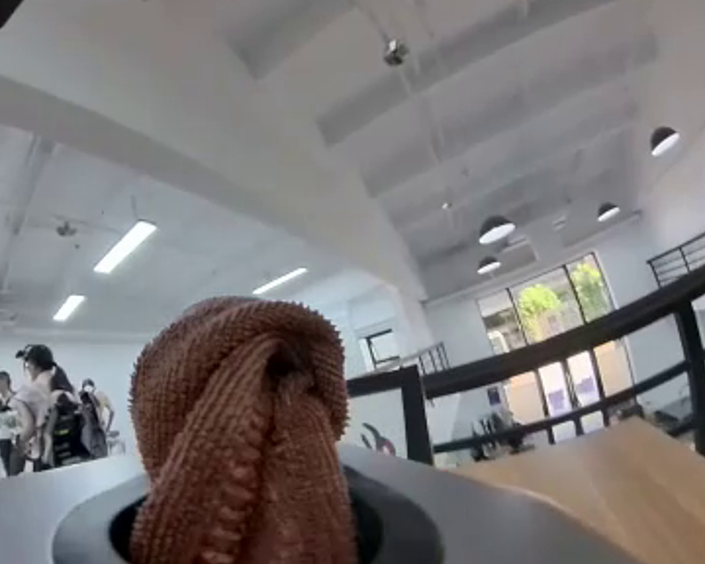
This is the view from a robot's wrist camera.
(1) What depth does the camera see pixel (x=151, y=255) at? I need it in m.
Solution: 4.36
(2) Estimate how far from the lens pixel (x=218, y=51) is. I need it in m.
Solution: 1.88
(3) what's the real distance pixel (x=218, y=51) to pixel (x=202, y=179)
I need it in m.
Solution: 1.44
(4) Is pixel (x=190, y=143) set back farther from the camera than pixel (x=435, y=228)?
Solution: no
